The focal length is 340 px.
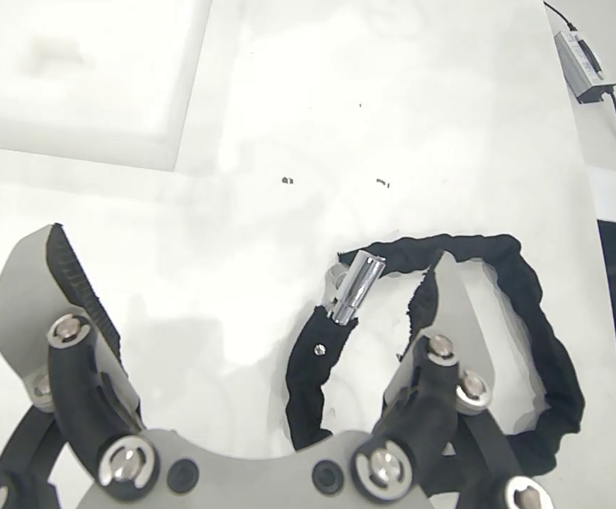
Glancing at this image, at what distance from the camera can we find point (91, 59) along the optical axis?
0.225 meters

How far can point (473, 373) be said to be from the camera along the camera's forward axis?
9.1 centimetres

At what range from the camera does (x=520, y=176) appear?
12.80 inches

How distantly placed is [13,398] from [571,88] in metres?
1.732

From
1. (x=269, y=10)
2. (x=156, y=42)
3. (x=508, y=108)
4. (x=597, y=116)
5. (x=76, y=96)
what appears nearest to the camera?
(x=76, y=96)

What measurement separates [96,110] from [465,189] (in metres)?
0.301

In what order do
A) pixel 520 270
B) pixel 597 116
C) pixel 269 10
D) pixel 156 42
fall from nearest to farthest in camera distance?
pixel 156 42 < pixel 520 270 < pixel 269 10 < pixel 597 116

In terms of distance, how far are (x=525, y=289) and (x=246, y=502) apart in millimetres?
273

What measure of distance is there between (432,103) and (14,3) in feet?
1.229

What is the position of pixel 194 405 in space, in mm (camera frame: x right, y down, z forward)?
(-73, 97, 214)

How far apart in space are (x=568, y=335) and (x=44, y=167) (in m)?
0.434

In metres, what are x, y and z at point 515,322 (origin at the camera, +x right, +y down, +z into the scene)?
(0.161, 0.052, 0.283)

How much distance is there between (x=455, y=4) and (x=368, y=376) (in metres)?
0.402

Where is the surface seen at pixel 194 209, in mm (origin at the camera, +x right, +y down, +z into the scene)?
(-86, -34, 248)

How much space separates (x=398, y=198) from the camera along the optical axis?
290mm

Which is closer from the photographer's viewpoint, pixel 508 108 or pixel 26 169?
pixel 26 169

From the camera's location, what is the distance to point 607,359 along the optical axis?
0.295 meters

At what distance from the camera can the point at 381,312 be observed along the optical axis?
0.854 feet

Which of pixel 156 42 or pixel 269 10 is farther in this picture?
pixel 269 10

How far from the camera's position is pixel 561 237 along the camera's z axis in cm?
31.7

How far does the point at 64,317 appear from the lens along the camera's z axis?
0.081 metres

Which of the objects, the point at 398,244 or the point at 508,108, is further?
the point at 508,108

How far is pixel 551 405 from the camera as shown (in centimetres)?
26.1
